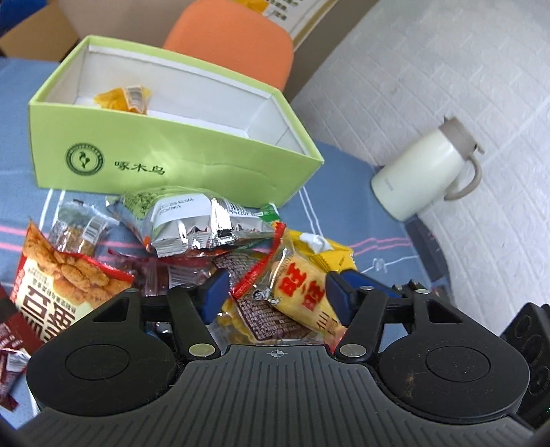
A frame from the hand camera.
Operator: Where along the depth axis is the cream lidded mug seen at (423,172), counting from the camera?
Robot: The cream lidded mug seen at (423,172) sits about 473 mm away.
Operator: distance camera the open lime-green box seen at (172,162)
Robot: Estimated at 202 mm.
Operator: How far is the cream lidded mug seen at (423,172) located from the open lime-green box seen at (172,162)?
Robot: That's roughly 477 mm.
